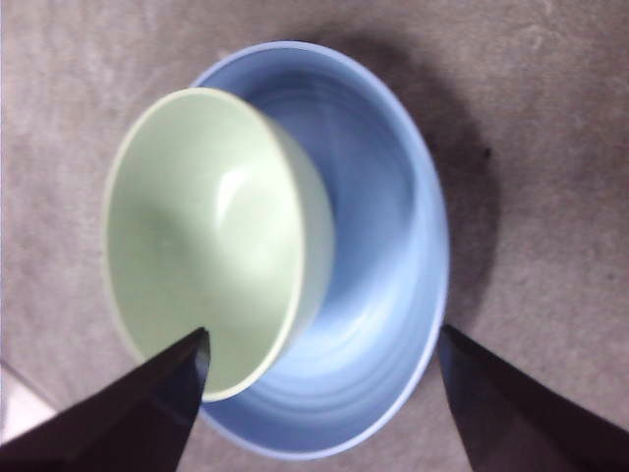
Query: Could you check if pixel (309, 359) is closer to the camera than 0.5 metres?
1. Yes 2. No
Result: 1
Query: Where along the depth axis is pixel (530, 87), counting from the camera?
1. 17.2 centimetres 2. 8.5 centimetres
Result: 1
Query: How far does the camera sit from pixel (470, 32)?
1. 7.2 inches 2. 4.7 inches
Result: 1
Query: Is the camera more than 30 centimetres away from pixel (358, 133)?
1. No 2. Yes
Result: 1
